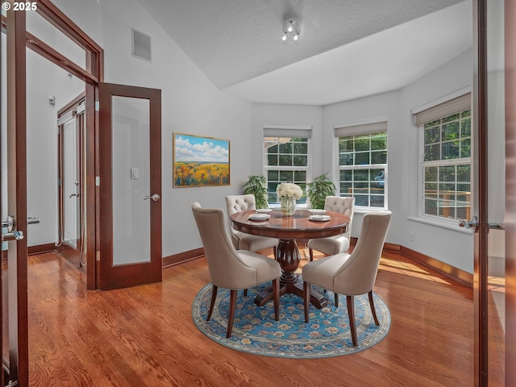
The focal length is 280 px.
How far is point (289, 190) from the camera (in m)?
2.852
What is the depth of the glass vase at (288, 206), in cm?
286.1
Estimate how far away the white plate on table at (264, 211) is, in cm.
307.8
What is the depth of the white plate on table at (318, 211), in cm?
307.3
